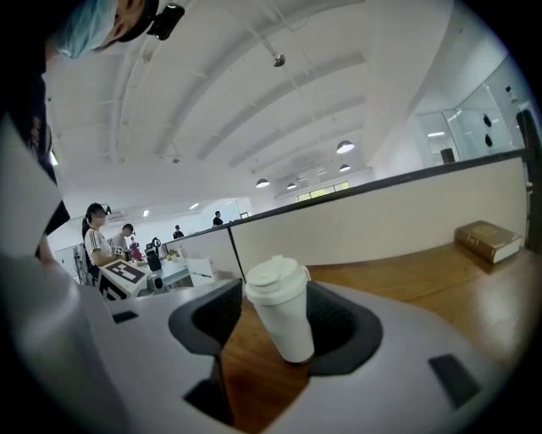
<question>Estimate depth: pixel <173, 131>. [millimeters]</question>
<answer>2223 mm.</answer>
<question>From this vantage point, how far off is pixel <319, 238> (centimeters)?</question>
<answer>About 51.2 cm.</answer>
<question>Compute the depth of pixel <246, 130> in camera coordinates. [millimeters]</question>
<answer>3325 mm, roughly.</answer>
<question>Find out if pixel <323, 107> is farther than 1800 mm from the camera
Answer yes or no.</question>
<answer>Yes</answer>
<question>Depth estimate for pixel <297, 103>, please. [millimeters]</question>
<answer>Depth: 2635 mm.</answer>
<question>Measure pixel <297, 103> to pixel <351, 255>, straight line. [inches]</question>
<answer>roughly 150.8 in</answer>
